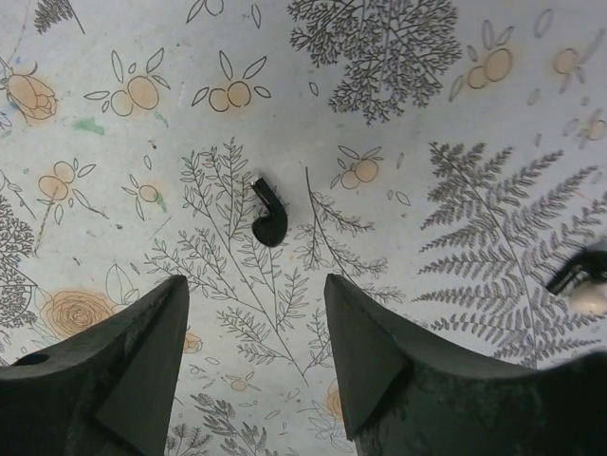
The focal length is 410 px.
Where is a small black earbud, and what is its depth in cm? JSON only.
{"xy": [269, 227], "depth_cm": 18.1}
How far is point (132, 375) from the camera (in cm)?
8.6
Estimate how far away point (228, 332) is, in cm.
22.2
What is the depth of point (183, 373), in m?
0.241
